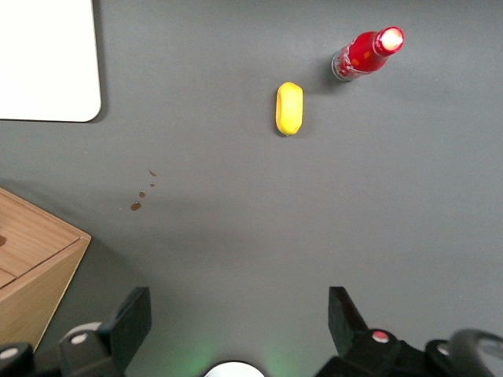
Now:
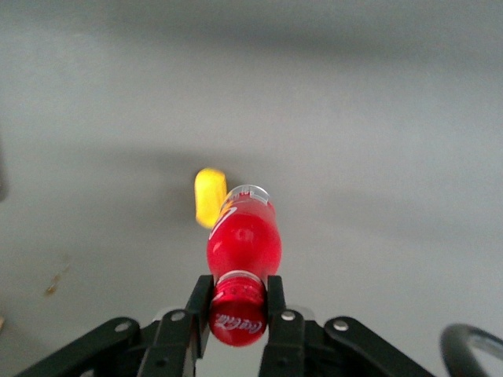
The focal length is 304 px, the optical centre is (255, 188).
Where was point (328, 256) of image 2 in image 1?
[385, 167]
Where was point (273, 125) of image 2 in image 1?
[341, 47]
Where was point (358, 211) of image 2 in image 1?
[412, 125]
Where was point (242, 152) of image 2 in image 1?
[314, 71]
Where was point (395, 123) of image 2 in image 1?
[444, 45]
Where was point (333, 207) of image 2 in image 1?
[390, 121]
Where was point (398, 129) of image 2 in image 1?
[447, 50]
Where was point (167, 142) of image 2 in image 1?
[251, 63]
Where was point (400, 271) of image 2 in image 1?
[447, 181]
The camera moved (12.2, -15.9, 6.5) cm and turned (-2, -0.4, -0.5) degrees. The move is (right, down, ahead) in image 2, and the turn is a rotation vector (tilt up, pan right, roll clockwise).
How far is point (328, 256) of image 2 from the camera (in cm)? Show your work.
Same point in image 1: (385, 167)
Lens distortion: small
Without the rotation = (385, 167) rotated by (2, 0.4, 0.5) degrees = (388, 157)
Parallax in y = 157 − 256 = -99 px
Pixels from centre = 157 − 188 = -31 px
Depth = (focal length × move down − pixels from centre × move ahead) / parallax = (304 × (-15.9) − (-31) × 6.5) / (-99) = (-4833.6 − (-201.5)) / (-99) = -4632.1 / (-99) = 46.8 cm
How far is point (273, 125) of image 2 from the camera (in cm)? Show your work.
Same point in image 1: (341, 47)
Lens distortion: small
Without the rotation = (341, 47) rotated by (2, 0.4, 0.5) degrees = (346, 34)
Parallax in y = 34 − 125 = -91 px
Pixels from centre = 34 − 188 = -154 px
Depth = (focal length × move down − pixels from centre × move ahead) / parallax = (304 × (-15.9) − (-154) × 6.5) / (-91) = (-4833.6 − (-1001)) / (-91) = -3832.6 / (-91) = 42.1 cm
